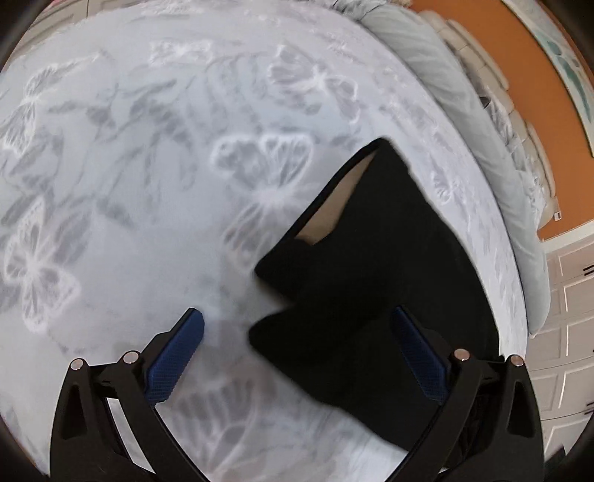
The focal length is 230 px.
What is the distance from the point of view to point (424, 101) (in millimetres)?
448

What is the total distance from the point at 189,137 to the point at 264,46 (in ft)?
0.597

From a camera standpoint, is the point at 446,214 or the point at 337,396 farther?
the point at 446,214

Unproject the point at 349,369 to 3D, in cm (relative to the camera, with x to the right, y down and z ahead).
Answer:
(3.4, 8.1, 12.5)

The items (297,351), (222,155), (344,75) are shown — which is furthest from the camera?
(344,75)

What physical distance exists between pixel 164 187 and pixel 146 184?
0.038 feet

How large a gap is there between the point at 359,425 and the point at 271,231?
0.512 ft

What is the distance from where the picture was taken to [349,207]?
11.7cm

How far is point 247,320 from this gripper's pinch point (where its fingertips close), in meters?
0.031

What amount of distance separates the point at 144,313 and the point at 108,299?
0.071 feet

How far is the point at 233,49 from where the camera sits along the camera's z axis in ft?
0.559

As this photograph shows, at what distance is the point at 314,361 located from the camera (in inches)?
4.59

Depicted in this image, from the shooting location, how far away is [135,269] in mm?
94

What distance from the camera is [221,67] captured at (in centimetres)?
15.5

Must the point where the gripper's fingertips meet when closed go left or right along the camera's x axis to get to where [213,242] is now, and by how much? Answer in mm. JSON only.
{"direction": "left", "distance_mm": 44}

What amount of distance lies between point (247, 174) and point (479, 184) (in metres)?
0.660

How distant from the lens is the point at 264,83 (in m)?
0.173

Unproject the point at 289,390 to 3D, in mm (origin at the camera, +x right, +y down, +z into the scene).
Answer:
(-3, 87, 113)

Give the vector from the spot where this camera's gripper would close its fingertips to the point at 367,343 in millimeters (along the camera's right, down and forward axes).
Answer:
(47, 31, 2)

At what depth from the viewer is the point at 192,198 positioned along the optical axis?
0.118m

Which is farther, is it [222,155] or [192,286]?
[222,155]

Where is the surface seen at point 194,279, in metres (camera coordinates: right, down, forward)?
(-0.052, 0.020, 0.108)

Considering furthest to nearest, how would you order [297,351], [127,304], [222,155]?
[222,155]
[297,351]
[127,304]

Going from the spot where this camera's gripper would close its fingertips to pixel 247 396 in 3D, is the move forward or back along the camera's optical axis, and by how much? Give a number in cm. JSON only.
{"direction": "back", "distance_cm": 2.9}

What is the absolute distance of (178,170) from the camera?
0.118 meters

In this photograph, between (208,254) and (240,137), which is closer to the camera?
(208,254)
